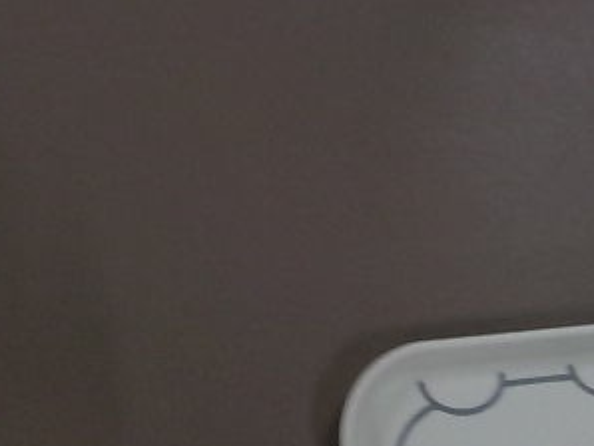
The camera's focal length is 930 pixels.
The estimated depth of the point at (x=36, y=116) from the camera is 13.8 in.
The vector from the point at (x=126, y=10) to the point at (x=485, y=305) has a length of 7.0 in.
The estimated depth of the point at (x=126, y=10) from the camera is 14.4 in.
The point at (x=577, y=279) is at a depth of 13.7 in.
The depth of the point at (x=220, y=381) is 12.9 in.
